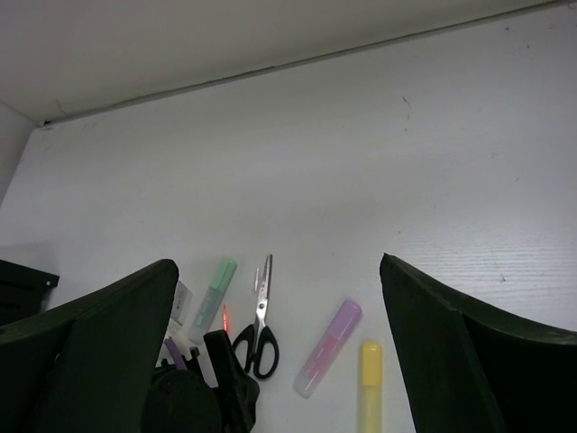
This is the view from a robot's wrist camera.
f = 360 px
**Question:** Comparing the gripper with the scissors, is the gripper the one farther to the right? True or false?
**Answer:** true

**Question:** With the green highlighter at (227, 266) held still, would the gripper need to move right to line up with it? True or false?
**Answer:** false

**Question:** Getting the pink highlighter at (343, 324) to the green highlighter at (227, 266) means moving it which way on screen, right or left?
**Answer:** left

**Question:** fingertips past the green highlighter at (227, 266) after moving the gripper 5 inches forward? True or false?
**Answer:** false

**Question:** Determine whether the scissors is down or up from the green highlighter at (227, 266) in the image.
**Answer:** down

